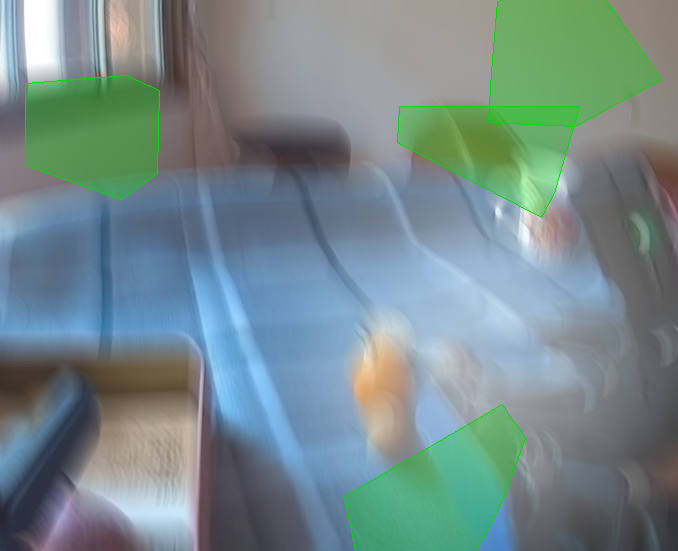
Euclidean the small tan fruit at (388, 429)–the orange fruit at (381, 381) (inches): 1
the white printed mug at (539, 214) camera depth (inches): 17
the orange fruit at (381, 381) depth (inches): 8
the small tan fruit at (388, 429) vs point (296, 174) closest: small tan fruit at (388, 429)
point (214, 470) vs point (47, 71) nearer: point (214, 470)
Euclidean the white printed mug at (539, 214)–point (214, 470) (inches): 16
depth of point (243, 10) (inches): 81
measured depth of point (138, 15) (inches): 64
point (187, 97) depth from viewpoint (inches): 82
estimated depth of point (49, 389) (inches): 7
